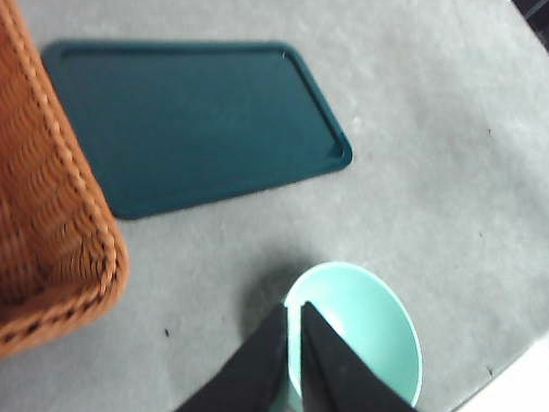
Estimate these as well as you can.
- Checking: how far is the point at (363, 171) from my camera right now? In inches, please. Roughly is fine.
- 20in
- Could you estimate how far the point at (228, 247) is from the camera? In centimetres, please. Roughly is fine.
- 39cm
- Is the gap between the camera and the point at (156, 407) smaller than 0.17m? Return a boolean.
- false
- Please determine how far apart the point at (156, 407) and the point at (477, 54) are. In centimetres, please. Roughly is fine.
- 71cm
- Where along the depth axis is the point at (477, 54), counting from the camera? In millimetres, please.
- 775mm
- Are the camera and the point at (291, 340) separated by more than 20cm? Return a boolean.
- true
